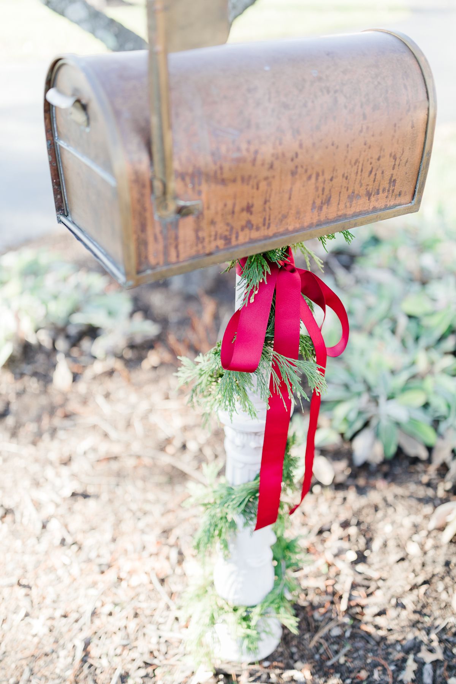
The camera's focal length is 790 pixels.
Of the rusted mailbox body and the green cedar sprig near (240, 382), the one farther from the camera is the green cedar sprig.
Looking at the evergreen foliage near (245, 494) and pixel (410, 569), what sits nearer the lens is the evergreen foliage near (245, 494).
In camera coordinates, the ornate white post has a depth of 56.0 in.
